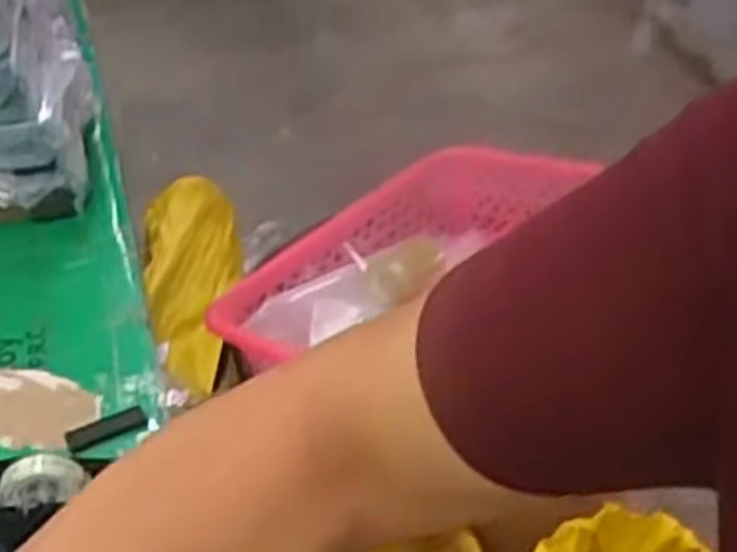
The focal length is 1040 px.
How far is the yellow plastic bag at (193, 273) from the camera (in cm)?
129.7
